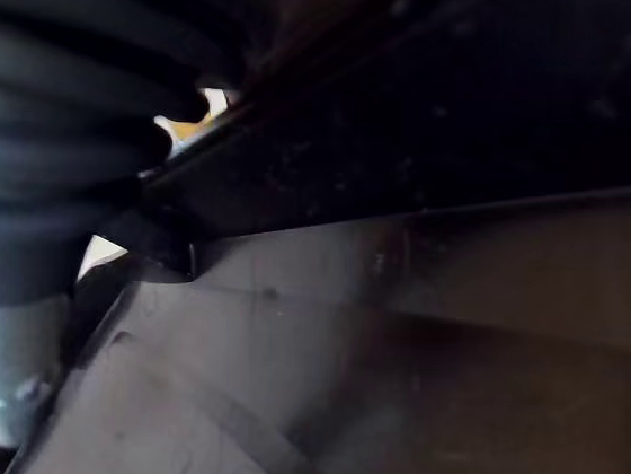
Give me the range from the camera to the surface at (176,315).
Answer: Approx. 4.6 inches
For this image, determine the depth of the surface at (354,161).
Answer: Approx. 3.2 inches
depth from camera for the surface at (73,164)
Answer: Approx. 2.5 inches
Range to the surface at (113,147)?
Answer: Approx. 2.6 inches
